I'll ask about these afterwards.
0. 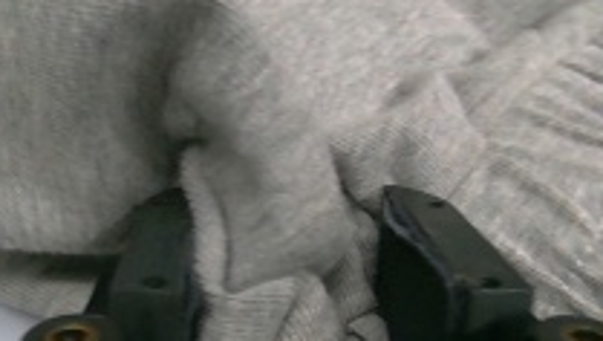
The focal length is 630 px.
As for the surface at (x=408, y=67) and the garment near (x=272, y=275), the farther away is the surface at (x=408, y=67).
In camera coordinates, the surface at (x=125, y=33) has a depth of 8.1 centimeters.
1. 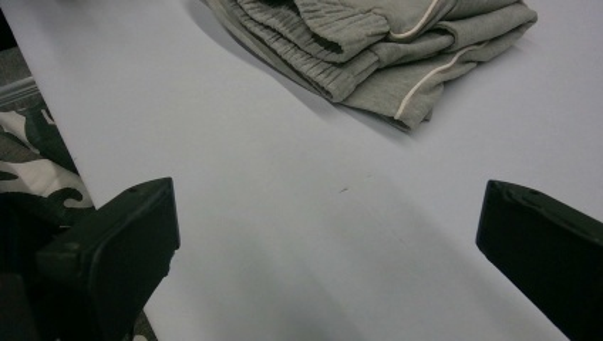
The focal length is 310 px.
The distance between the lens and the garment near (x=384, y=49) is 20.5 centimeters.
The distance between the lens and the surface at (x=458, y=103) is 22.4 centimeters.
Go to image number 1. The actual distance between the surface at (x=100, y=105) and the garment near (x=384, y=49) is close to 20.1 centimeters.
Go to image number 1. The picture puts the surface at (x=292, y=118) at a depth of 21.3 centimeters.
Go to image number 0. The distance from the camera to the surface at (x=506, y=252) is 9.9 centimeters.
